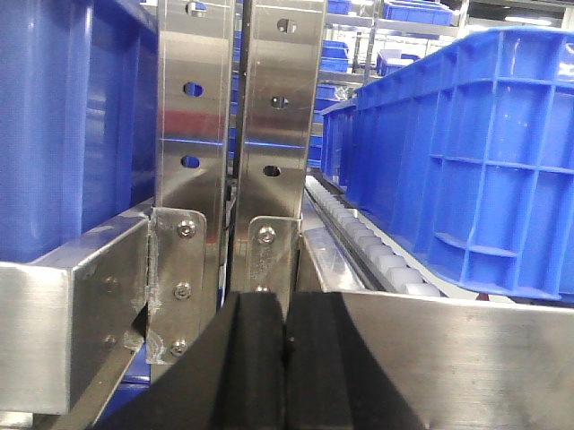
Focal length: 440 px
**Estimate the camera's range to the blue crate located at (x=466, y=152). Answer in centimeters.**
27.5 centimeters

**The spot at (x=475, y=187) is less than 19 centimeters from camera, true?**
no

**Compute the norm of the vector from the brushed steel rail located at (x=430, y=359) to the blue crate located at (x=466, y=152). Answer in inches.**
5.1 inches

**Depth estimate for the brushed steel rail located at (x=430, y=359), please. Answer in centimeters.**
21.0 centimeters

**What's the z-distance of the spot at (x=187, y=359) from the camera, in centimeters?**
8.2 centimeters

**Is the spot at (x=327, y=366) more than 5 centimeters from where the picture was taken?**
yes

